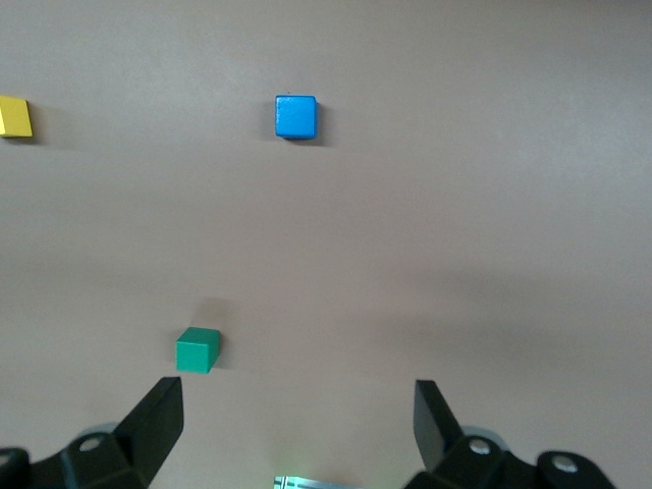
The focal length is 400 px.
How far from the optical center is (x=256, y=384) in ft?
2.095

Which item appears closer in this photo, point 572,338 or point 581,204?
point 581,204

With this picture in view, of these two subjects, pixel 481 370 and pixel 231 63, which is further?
pixel 481 370

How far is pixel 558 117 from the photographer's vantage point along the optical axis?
53.1 centimetres

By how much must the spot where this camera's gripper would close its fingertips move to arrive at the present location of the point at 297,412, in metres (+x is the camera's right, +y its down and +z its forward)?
(-0.040, 0.214, 0.483)

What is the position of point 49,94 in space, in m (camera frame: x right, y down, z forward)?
(-0.391, -0.213, 0.546)

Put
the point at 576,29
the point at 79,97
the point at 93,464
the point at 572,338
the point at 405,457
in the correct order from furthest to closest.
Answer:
the point at 405,457
the point at 572,338
the point at 79,97
the point at 576,29
the point at 93,464

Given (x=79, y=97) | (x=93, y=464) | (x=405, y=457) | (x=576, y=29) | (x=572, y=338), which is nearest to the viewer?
(x=93, y=464)

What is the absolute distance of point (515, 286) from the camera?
586mm

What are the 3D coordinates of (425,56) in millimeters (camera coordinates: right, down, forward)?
(128, -251, 519)

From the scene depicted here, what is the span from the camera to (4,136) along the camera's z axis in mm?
561

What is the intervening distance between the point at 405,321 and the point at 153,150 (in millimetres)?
449

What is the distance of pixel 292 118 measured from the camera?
49.6cm

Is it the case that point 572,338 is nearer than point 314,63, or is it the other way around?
point 314,63

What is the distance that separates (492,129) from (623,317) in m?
0.352

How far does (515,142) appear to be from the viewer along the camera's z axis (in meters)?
0.540

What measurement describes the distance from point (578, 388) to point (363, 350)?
34.8 centimetres

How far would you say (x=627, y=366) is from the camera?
60.8 cm

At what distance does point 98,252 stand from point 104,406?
270 mm

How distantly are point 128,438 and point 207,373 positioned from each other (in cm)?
56.3

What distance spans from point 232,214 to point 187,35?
0.247 meters

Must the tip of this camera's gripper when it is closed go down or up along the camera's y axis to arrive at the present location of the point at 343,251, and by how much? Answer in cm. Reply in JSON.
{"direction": "up", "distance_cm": 5.2}

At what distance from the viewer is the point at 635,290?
0.581 meters

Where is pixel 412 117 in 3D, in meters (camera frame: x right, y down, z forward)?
(0.114, -0.176, 0.537)

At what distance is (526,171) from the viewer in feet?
1.798

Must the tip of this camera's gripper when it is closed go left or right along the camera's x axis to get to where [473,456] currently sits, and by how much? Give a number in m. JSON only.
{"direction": "right", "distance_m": 0.048}

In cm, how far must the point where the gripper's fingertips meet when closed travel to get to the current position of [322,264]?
42.6
